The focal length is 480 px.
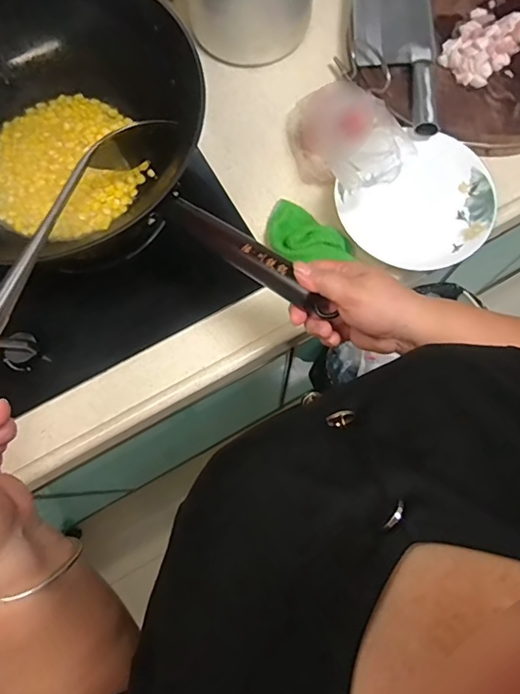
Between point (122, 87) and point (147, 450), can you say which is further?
point (147, 450)

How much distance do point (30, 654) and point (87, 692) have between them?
4.6cm

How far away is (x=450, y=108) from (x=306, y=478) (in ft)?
1.867

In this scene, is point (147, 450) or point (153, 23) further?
point (147, 450)

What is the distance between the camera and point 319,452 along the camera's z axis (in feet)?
0.978

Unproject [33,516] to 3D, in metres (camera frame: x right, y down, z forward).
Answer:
(-0.152, 0.114, 0.321)

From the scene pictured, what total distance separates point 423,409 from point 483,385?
3.6cm

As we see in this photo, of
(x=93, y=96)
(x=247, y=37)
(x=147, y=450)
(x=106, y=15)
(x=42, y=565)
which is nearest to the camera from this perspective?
(x=42, y=565)

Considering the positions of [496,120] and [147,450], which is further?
[147,450]

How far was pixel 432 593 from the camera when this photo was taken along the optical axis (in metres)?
0.211

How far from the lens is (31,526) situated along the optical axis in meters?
0.312

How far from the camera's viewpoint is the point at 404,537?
23.5cm

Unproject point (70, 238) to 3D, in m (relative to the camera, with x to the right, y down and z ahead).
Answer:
(-0.217, -0.125, 0.548)

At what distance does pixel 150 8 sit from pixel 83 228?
265 mm

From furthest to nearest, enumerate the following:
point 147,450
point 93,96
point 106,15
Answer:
point 147,450 > point 93,96 > point 106,15

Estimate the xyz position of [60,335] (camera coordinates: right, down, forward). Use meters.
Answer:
(-0.253, -0.015, 0.606)

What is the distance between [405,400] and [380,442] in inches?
1.26

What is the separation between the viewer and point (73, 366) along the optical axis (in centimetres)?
61.5

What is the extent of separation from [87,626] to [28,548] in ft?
0.222

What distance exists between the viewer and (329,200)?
63.0cm

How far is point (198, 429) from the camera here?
1274 millimetres

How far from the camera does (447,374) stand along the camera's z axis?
291mm

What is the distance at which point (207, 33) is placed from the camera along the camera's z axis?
2.291ft
